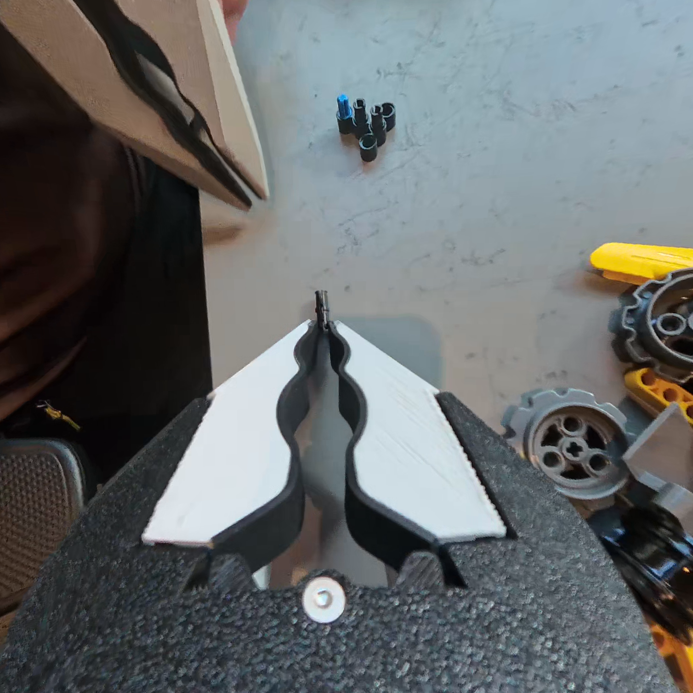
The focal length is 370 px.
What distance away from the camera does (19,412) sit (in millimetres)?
262

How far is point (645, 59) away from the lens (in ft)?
0.528

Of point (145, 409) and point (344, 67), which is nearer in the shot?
point (344, 67)

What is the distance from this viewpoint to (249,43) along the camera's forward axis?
0.189 metres

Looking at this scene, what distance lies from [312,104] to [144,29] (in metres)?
0.075

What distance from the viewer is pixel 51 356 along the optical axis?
0.248 meters

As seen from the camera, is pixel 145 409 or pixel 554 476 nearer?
pixel 554 476

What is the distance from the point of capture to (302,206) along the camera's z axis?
168mm

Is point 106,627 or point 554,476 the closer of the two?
point 106,627

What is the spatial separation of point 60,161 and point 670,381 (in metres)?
0.328

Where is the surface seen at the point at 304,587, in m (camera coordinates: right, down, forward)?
(-0.006, 0.037, 0.054)

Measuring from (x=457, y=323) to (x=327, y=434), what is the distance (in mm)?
68

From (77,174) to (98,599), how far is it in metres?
0.278

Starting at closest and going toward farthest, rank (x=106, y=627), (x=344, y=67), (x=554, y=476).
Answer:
(x=106, y=627) < (x=554, y=476) < (x=344, y=67)

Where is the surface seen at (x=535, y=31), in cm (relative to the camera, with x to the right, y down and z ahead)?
(8.0, -13.4, 17.0)

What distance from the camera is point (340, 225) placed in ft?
0.538

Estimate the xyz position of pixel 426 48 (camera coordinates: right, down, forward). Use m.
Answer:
(0.035, -0.133, 0.175)

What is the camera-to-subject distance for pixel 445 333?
0.149 meters

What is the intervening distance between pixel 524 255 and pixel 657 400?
68 mm

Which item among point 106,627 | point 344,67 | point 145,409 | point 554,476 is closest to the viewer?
point 106,627

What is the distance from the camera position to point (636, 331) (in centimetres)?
13.2

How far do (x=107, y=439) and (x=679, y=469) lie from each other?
34.3cm

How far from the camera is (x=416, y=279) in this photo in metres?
0.155
